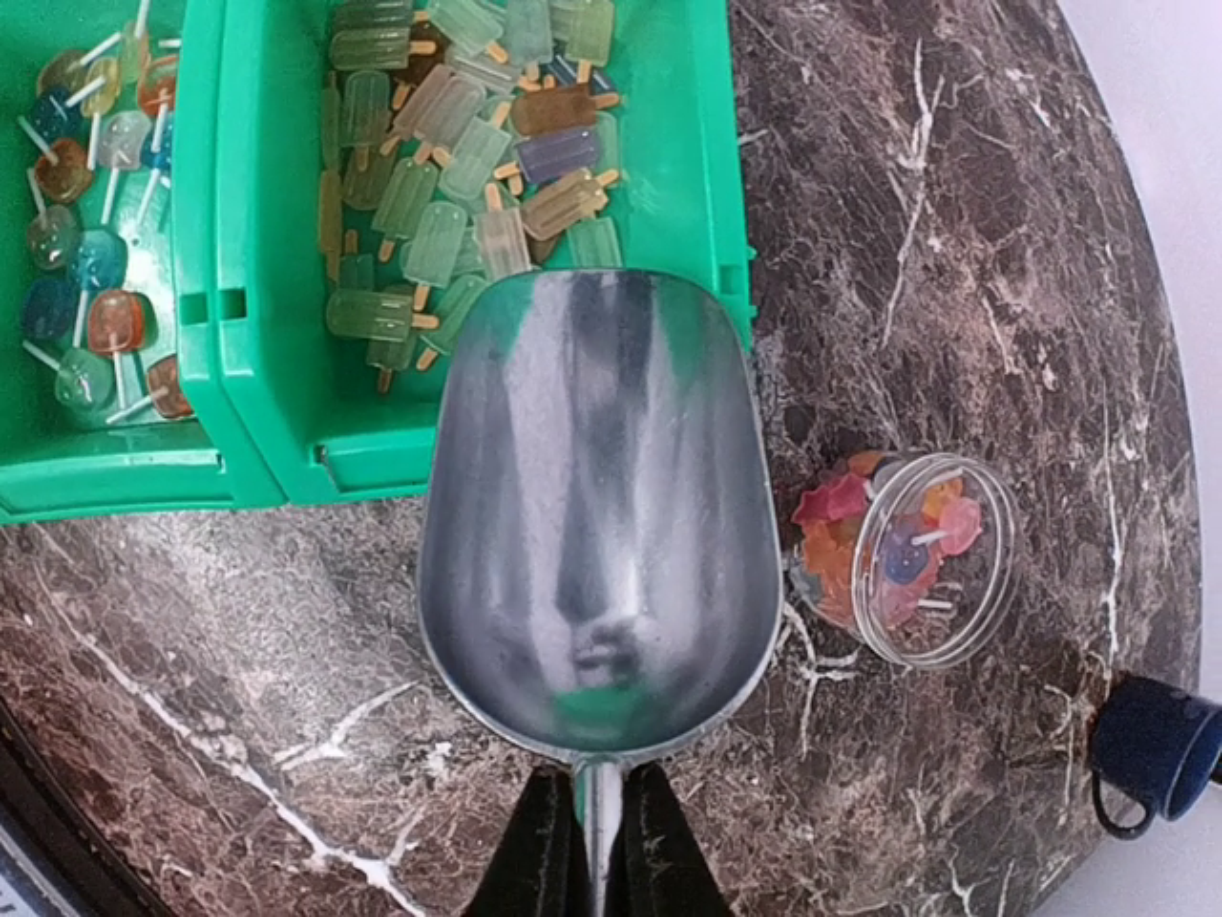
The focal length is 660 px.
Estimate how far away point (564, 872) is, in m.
0.064
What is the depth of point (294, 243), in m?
0.155
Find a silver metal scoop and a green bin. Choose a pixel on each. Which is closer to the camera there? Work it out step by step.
Silver metal scoop: at (600, 558), depth ≈ 9.6 cm
Green bin: at (337, 440), depth ≈ 16.6 cm
Comparison: 9.6 < 16.6
Answer: silver metal scoop
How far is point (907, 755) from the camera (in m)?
0.303
